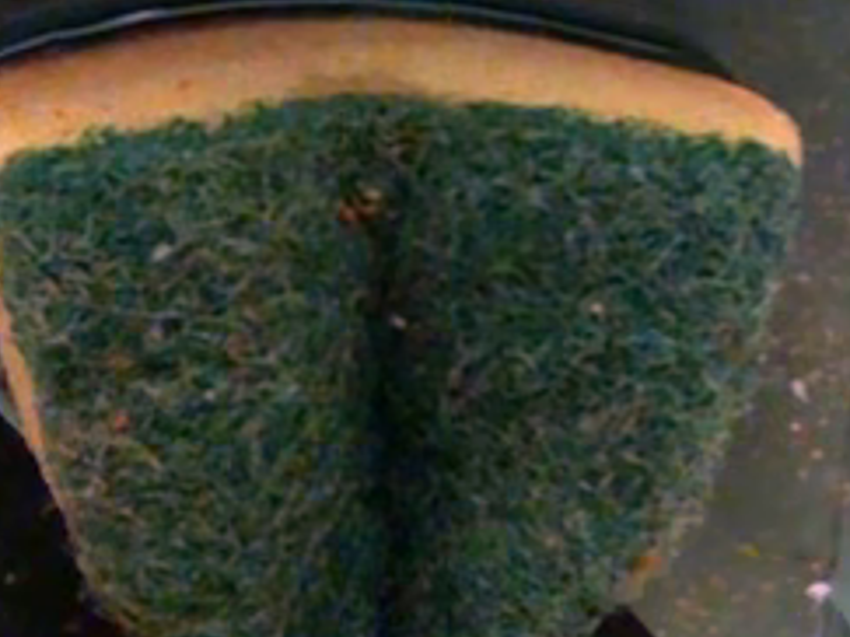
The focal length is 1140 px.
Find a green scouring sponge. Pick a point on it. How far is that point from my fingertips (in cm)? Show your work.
Where the fingertips would meet: pixel (336, 583), depth ~ 9.5 cm
Green scouring sponge: pixel (383, 246), depth ~ 7.7 cm
Ahead = object depth - fingertip depth = 7.7 - 9.5 = -1.8 cm
Right of the fingertips ~ 0.3 cm
Down from the fingertips ~ -2.9 cm
Total distance = sqrt(ahead**2 + right**2 + down**2) = sqrt((-1.8)**2 + 0.3**2 + (-2.9)**2) = 3.4 cm
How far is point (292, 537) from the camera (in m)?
0.08
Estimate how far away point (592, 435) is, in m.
0.07
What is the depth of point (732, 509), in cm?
10.2
